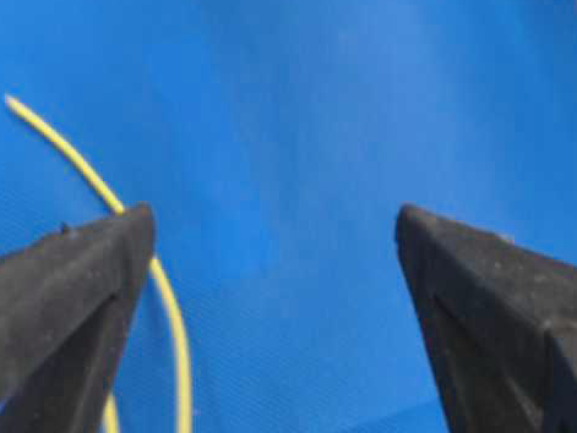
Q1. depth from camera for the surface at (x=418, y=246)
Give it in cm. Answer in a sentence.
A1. Measured from the camera, the surface at (x=418, y=246) is 13.7 centimetres away.

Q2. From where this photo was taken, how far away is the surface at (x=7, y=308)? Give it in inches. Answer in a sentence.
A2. The camera sees the surface at (x=7, y=308) at a depth of 3.4 inches.

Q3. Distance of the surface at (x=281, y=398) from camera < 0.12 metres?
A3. nope

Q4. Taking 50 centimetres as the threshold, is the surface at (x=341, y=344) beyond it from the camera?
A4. nope

